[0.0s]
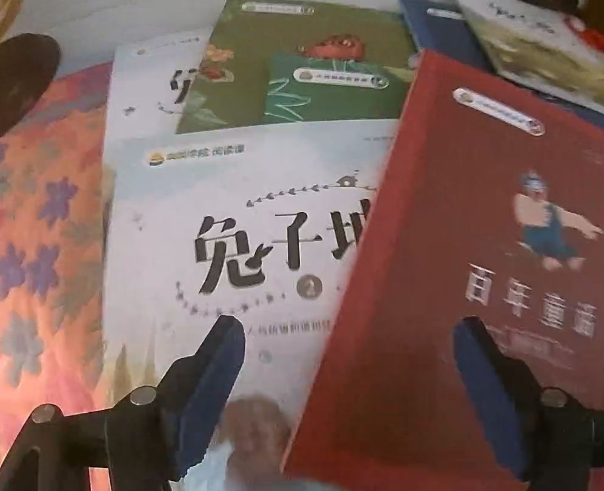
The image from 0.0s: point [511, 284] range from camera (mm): 141
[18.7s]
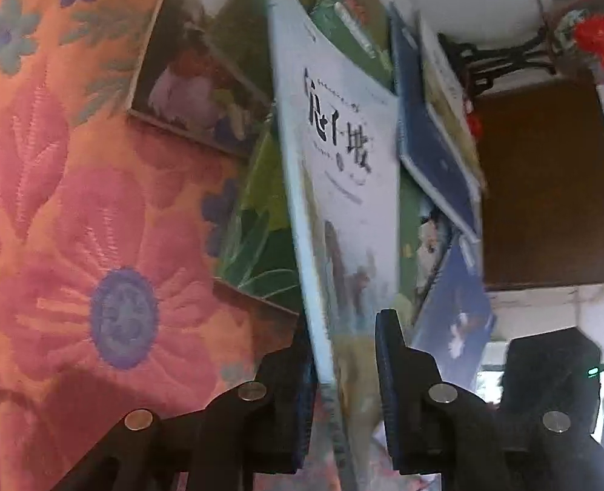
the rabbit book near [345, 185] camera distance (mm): 191
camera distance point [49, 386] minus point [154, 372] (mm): -34
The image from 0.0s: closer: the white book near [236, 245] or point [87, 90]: white book near [236, 245]
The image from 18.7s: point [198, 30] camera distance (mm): 146
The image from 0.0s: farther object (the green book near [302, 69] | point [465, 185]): green book near [302, 69]
